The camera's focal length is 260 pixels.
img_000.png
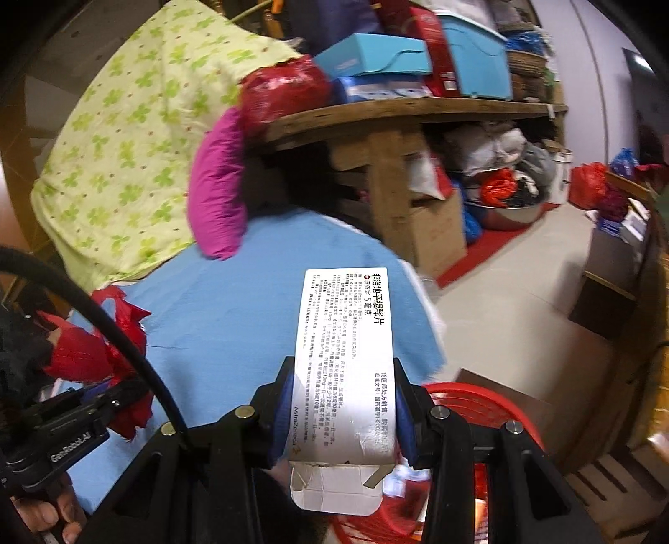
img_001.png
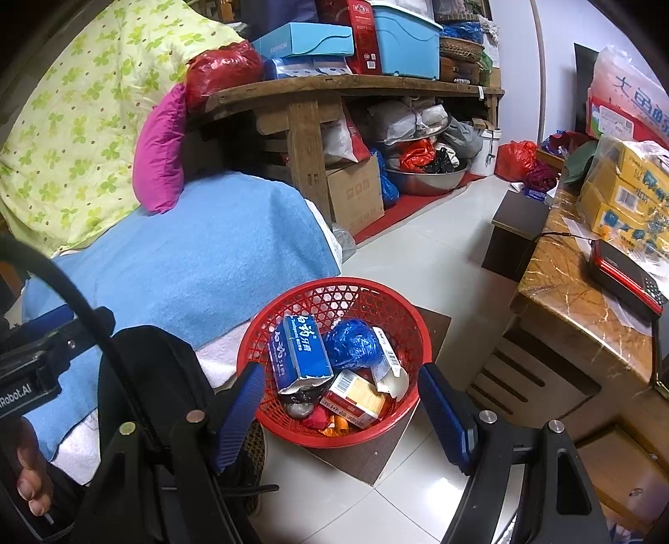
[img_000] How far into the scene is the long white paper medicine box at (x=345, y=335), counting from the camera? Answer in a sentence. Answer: Its depth is about 113 millimeters.
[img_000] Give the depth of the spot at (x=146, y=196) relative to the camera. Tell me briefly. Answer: Approximately 855 millimeters.
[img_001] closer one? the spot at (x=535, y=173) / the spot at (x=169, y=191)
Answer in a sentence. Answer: The spot at (x=169, y=191) sits closer.
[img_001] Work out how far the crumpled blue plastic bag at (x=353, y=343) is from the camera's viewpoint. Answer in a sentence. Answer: That's 304 millimeters.
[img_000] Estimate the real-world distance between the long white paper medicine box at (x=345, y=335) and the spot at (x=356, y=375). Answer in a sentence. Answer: It's about 19 millimeters.
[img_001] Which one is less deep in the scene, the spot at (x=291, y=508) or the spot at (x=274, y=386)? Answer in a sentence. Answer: The spot at (x=274, y=386) is closest.
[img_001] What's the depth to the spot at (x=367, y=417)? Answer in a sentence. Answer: I'd estimate 310 millimeters.
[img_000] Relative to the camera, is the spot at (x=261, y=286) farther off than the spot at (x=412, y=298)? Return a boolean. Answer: true
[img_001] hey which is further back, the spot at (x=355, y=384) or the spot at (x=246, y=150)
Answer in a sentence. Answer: The spot at (x=246, y=150) is deeper.
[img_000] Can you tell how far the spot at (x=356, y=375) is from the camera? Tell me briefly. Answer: Roughly 101 millimeters from the viewpoint.
